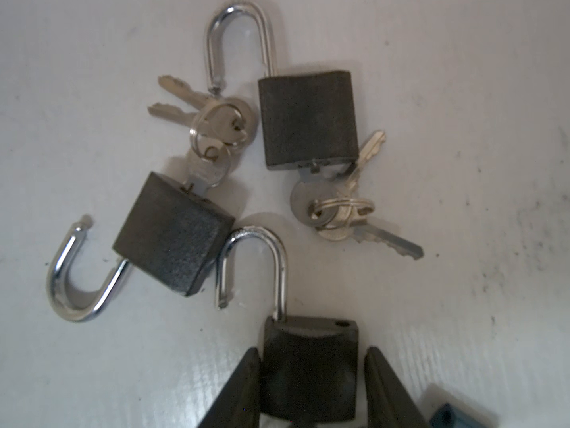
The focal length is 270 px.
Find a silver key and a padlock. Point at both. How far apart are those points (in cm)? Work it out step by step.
Silver key: pixel (208, 171), depth ≈ 9.8 cm
Padlock: pixel (309, 368), depth ≈ 8.7 cm
Offset in the image plane ≈ 7.2 cm
Depth offset = 9.8 - 8.7 = 1.1 cm
Total distance = √(offset in the image plane² + depth offset²) = √(7.2² + 1.1²) = 7.3 cm
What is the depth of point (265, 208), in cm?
9.9
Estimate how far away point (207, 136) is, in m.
0.098
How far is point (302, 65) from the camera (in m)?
0.100
